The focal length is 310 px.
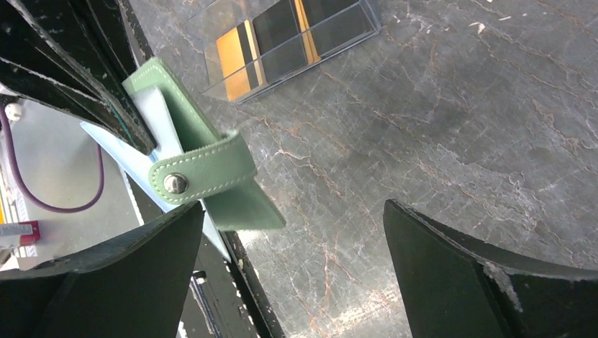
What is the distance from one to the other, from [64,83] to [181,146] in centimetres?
6.5

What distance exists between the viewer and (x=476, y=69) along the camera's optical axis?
26.6 centimetres

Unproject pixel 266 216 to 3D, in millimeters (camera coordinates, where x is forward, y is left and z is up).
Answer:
(167, 17, -26)

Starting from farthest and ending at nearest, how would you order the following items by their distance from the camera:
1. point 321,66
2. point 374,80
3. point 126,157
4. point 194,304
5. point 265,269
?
point 194,304 → point 265,269 → point 321,66 → point 374,80 → point 126,157

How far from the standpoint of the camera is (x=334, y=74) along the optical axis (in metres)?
0.331

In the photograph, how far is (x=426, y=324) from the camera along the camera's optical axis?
10.3 cm

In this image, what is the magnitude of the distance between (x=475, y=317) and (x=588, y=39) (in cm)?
26.7

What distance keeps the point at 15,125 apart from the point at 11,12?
0.820 metres

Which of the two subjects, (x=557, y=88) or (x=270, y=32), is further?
(x=270, y=32)

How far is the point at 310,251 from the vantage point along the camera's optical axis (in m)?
0.335

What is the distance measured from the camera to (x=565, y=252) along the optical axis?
0.231m

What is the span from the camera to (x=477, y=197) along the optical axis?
0.261m

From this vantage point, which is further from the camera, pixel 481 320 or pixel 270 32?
pixel 270 32

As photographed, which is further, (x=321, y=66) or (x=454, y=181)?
(x=321, y=66)

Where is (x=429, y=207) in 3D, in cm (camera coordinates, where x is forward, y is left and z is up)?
(27.8, -11.7, -3.4)

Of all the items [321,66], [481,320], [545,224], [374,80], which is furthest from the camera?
[321,66]

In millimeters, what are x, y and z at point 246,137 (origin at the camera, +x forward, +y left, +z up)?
(386, 65, 39)

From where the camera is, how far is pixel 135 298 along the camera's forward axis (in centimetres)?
8.6

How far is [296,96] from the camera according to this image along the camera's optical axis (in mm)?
353

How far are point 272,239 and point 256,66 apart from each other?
0.193m

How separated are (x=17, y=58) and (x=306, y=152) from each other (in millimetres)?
247

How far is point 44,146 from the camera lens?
650mm

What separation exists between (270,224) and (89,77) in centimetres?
11.1
